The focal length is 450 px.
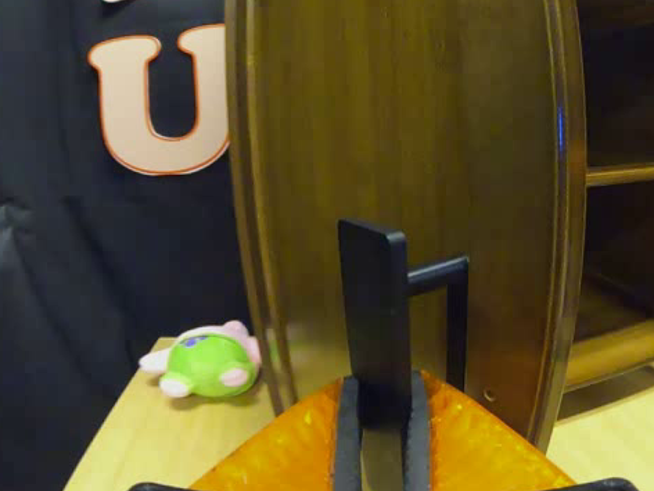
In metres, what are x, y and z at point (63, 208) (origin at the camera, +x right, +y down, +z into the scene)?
(-0.575, -0.066, 0.839)

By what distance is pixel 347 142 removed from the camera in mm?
210

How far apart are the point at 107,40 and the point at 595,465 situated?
111.4cm

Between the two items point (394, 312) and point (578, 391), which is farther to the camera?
point (578, 391)

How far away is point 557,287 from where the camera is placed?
0.355ft

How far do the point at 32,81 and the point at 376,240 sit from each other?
0.970m

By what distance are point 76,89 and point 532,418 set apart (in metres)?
0.964

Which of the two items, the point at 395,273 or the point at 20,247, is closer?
the point at 395,273

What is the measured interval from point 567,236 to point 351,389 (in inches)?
3.17

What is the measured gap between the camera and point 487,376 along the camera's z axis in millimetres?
140

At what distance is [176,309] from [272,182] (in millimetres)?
711

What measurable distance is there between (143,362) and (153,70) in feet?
1.971

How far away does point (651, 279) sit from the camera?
546mm

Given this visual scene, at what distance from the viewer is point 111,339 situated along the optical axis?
0.959 metres

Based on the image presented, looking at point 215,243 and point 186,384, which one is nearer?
point 186,384

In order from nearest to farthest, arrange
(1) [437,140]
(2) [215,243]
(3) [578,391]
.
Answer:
1. (1) [437,140]
2. (3) [578,391]
3. (2) [215,243]

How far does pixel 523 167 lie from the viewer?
0.361 feet

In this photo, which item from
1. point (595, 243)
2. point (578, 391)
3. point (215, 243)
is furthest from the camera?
point (215, 243)

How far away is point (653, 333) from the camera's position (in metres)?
0.505

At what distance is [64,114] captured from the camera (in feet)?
2.573

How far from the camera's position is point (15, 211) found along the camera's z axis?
2.499 feet

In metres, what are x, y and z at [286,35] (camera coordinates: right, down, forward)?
(-0.030, -0.152, 0.256)

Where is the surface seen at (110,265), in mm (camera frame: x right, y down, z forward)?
(-473, 65, 888)
